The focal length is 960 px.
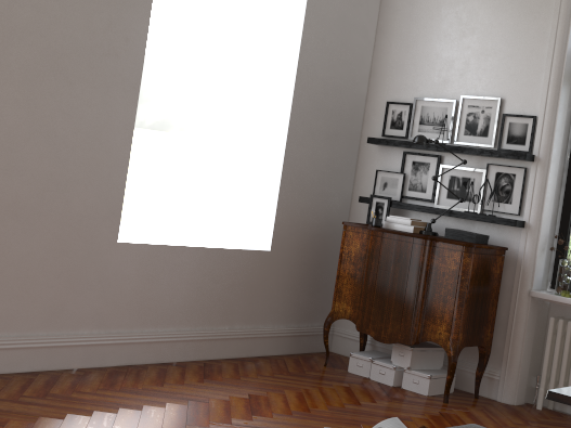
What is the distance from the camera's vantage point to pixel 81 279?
6.50 meters

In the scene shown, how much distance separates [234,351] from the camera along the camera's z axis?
7755mm

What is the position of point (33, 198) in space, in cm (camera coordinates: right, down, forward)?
(-162, -10, 611)

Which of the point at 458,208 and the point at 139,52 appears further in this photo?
the point at 458,208

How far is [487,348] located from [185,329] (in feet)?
7.71

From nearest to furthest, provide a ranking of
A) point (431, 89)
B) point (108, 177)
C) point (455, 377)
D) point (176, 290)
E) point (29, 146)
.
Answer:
point (29, 146) → point (108, 177) → point (176, 290) → point (455, 377) → point (431, 89)

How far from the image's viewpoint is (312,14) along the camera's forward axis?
7942 millimetres

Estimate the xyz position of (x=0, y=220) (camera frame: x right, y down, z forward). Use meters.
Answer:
(-1.78, 0.04, 5.95)

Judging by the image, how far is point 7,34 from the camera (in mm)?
5801

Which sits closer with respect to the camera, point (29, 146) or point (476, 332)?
point (29, 146)

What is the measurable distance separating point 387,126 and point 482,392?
2404mm

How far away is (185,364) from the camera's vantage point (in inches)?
285

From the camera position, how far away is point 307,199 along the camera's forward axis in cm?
822

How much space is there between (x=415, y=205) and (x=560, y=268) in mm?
1291

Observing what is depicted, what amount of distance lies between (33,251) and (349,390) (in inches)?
101

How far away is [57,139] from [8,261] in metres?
0.85

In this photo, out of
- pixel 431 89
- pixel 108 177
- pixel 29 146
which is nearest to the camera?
pixel 29 146

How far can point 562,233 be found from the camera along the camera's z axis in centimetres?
767

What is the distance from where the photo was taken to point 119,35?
6.46 m

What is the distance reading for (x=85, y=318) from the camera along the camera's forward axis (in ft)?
21.6

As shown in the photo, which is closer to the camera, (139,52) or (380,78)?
(139,52)

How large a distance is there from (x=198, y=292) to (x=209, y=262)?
24 centimetres

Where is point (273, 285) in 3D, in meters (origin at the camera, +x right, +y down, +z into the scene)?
(-0.10, 0.59, 8.04)
